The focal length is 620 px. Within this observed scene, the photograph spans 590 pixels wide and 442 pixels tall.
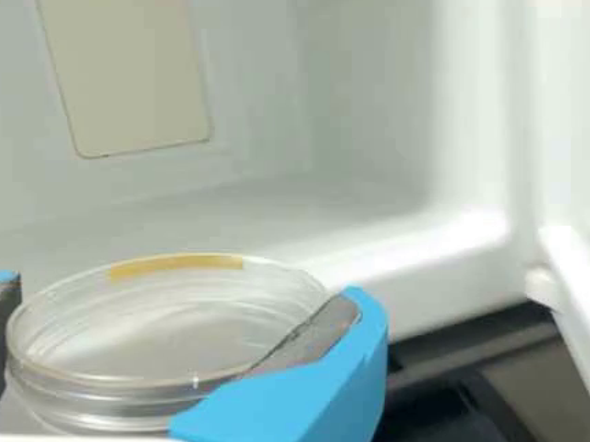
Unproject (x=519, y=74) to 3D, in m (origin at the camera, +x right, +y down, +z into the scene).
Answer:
(0.098, -0.064, 0.265)

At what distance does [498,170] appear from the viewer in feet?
0.907

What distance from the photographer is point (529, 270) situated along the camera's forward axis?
11.27 inches

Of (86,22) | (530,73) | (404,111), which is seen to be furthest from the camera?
(86,22)

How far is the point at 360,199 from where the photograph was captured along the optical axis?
15.64 inches

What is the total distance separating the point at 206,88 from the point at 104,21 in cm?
8.4

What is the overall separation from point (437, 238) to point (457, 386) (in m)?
0.069

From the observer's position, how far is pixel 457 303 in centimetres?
27.8

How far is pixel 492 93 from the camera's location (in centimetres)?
27.2

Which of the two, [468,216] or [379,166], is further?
[379,166]

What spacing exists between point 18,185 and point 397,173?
0.294 metres

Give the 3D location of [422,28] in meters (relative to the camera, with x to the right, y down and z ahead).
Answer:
(0.067, -0.101, 0.325)

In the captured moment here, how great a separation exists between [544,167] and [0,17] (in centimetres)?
39.6

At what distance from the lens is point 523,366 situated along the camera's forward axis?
0.924 ft

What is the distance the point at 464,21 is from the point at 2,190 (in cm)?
36.9

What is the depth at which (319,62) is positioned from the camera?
1.555 feet

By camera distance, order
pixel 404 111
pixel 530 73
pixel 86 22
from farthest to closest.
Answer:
pixel 86 22 > pixel 404 111 > pixel 530 73

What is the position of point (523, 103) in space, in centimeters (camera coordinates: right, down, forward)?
(10.1, -5.2, 26.7)

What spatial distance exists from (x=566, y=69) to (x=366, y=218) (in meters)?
0.142

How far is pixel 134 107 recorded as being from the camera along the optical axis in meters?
0.494

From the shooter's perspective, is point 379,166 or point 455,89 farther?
point 379,166

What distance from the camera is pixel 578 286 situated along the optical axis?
0.224m

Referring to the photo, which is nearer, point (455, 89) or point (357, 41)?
point (455, 89)
